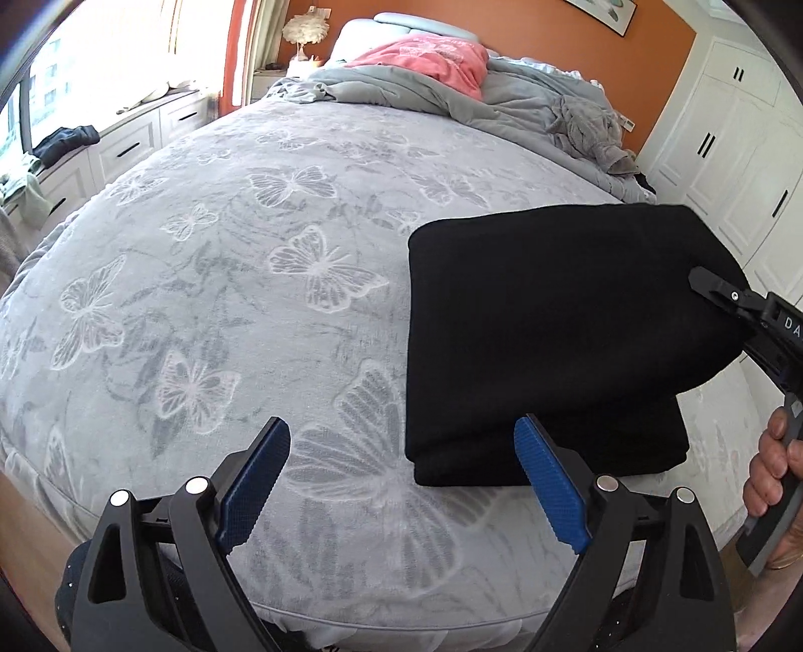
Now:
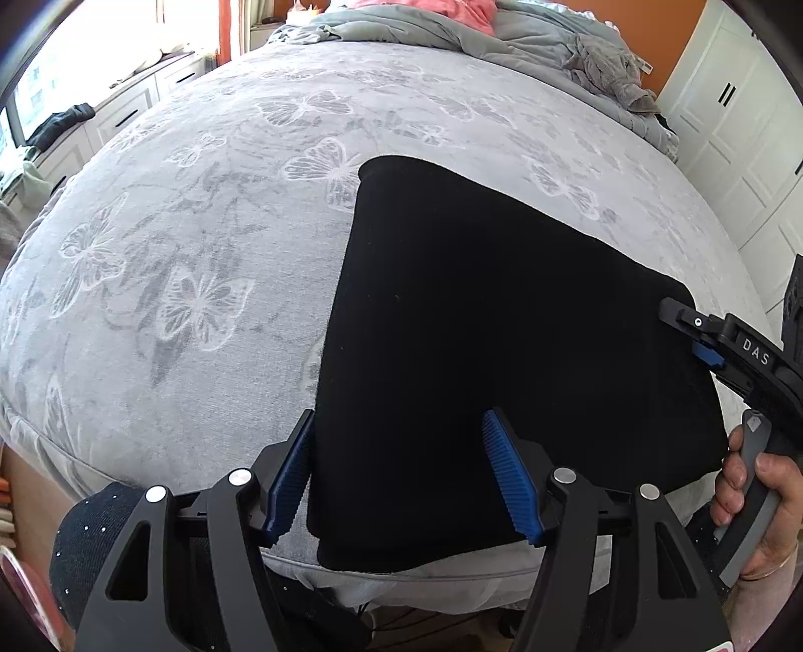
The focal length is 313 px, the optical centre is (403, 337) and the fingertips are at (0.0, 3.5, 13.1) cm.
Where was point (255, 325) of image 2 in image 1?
[242, 416]
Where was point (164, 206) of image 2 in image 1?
[159, 281]
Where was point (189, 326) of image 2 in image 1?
[184, 409]
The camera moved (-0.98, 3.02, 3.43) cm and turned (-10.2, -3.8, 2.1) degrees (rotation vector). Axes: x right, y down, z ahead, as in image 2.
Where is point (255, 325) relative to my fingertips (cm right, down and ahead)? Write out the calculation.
Same point in image 1: (242, 416)
Lens distortion: too large to triangulate
Depth ≈ 16.8 cm
Right of the camera ≈ -8.6 cm
Down from the camera ≈ -0.7 cm
From the fingertips = (right, down, depth) - fingertips = (-8.6, -0.7, 16.8) - (0.0, 3.5, 13.1) = (-8.6, -4.2, 3.7) cm
Would closing now pinch that exact spot? no
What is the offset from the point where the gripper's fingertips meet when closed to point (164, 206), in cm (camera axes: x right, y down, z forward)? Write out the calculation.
Same point in image 1: (159, 281)
Lens distortion: too large to triangulate
Depth ≈ 19.6 cm
Right of the camera ≈ -21.1 cm
Down from the camera ≈ -11.6 cm
From the fingertips = (right, down, depth) - fingertips = (-21.1, -11.6, 19.6) - (0.0, 3.5, 13.1) = (-21.1, -15.1, 6.5) cm
Would closing now pinch that exact spot? no
